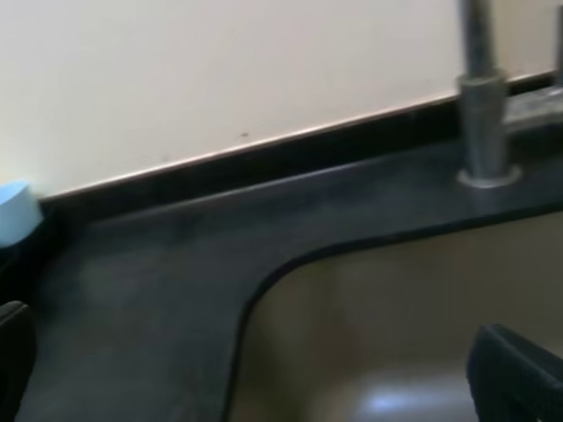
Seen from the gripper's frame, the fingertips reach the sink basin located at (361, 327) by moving 3.6 inches to the right, 8.8 inches down and 8.3 inches forward.
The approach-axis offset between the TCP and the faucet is 10.9 inches.
